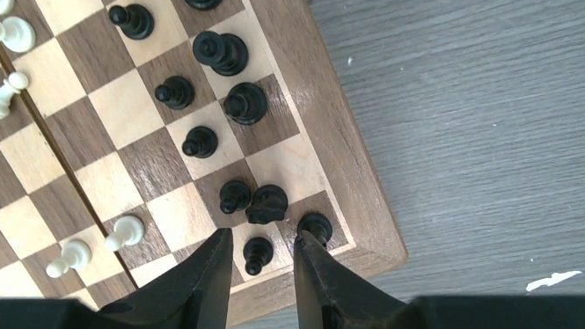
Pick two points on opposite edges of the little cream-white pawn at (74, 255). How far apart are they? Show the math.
Actual size ≈ 2.5 cm
Edge pixels: (53, 277), (86, 244)
Size in pixels = √((86 - 53)² + (277 - 244)²) = 47 px
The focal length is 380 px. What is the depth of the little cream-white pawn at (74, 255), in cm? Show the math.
Depth = focal length · actual size / size in pixels = 380 · 2.5 / 47 = 20.2 cm
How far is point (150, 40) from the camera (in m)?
0.176
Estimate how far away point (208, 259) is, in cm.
10.7
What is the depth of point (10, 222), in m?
0.215
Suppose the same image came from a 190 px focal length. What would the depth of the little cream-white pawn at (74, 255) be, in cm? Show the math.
Depth = focal length · actual size / size in pixels = 190 · 2.5 / 47 = 10.1 cm
